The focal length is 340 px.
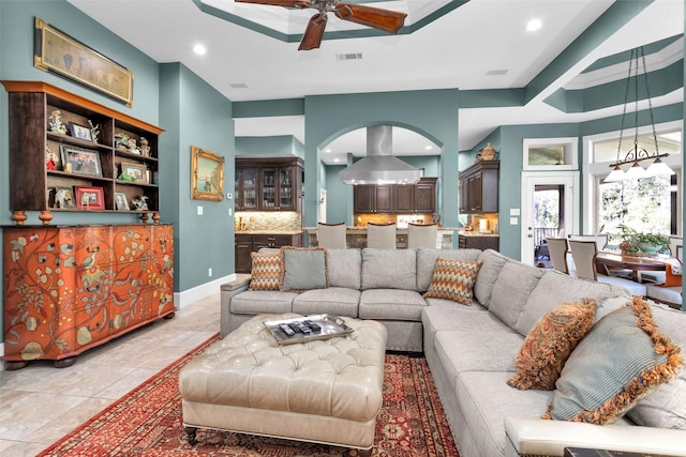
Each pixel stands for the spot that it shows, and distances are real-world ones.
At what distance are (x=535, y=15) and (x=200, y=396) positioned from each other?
431cm

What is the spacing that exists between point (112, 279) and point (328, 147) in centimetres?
597

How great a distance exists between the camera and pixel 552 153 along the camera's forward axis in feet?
22.8

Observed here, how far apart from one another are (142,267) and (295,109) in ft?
11.6

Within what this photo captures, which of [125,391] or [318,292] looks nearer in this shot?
[125,391]

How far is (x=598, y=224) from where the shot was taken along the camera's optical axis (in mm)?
6340

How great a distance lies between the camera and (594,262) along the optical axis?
3629 mm

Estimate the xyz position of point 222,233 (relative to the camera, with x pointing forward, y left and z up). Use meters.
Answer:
(5.58, 1.96, -0.09)

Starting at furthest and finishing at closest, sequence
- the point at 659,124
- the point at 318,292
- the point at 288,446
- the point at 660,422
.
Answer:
the point at 659,124, the point at 318,292, the point at 288,446, the point at 660,422

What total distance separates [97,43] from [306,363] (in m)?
3.95

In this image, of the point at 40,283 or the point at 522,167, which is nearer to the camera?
the point at 40,283

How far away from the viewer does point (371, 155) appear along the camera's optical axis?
239 inches

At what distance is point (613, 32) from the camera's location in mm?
3232

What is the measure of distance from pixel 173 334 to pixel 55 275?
124 centimetres

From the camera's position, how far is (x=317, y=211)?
558 centimetres

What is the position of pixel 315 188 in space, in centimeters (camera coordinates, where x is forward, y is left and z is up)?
(560, 45, 65)

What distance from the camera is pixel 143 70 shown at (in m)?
4.17

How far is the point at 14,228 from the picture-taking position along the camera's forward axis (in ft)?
8.48

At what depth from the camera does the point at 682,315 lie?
1.24 m

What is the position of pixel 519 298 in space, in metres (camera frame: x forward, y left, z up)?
(2.26, -1.16, -0.46)

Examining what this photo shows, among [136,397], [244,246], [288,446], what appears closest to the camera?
[288,446]

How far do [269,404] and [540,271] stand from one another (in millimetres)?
1877
